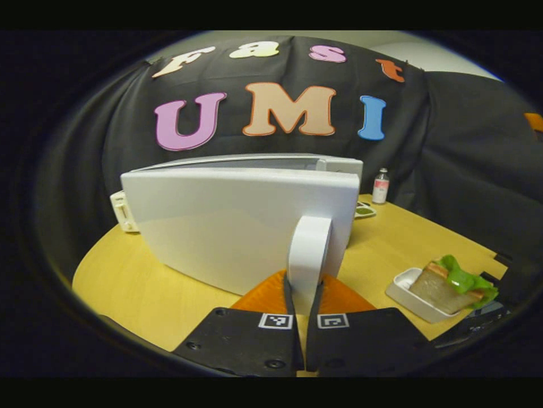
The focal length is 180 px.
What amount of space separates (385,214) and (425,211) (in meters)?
0.35

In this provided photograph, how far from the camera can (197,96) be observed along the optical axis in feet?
1.73

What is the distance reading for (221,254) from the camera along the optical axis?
186mm

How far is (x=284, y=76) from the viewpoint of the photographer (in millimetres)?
536

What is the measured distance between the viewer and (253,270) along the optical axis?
18.1 cm

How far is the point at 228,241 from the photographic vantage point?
16.9 cm

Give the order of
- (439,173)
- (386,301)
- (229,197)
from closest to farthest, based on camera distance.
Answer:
(229,197) < (386,301) < (439,173)

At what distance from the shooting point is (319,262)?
4.03 inches

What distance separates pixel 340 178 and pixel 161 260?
32.5 cm

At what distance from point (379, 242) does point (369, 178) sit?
0.42 m

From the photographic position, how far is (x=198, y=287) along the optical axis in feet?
0.89

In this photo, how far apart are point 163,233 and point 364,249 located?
15.23 inches

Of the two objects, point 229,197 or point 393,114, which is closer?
point 229,197

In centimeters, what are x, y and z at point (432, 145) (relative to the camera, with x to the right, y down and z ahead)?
(76.2, -33.8, 57.1)

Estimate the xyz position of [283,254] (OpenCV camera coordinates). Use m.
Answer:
(0.009, 0.049, 0.152)

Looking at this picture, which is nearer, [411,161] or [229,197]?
[229,197]

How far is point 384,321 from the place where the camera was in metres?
0.05

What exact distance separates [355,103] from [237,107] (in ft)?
1.60

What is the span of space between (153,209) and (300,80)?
700 mm

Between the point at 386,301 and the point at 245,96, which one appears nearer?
the point at 386,301

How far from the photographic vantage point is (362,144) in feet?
2.17

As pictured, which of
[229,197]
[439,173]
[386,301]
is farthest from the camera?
[439,173]

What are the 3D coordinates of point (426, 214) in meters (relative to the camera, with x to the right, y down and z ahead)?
(0.731, 0.054, 0.625)
